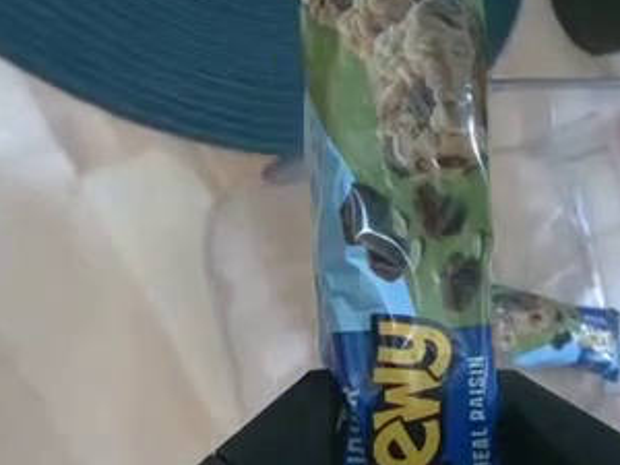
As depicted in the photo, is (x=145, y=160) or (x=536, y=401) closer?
(x=536, y=401)

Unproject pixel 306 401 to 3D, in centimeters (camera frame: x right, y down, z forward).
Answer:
(0.0, 2.3, 9.0)

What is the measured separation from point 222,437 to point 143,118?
0.11m

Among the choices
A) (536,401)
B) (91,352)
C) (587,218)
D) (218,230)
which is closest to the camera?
(536,401)

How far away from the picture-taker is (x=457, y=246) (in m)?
0.09

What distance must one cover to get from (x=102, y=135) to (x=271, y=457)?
0.17 m

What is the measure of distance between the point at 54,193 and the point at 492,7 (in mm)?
244

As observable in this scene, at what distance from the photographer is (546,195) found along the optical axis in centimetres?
35.1

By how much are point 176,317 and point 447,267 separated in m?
0.15

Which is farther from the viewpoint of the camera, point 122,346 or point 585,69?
point 585,69

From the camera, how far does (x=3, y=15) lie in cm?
20.5

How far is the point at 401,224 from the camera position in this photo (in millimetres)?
92

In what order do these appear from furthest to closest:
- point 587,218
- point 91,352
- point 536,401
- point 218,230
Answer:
point 587,218 → point 218,230 → point 91,352 → point 536,401

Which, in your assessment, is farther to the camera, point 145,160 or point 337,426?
point 145,160

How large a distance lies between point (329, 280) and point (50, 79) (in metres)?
0.15

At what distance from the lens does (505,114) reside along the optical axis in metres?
0.34

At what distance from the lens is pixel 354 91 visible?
3.72 inches

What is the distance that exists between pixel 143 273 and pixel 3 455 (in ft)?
0.22

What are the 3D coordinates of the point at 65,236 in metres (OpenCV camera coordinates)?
(-0.073, 0.002, 0.206)

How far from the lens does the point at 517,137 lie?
343 mm

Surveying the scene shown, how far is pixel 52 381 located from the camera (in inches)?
7.75

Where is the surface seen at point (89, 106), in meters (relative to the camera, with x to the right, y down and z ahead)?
(-0.068, -0.039, 0.217)

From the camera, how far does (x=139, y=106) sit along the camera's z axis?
22.6 centimetres
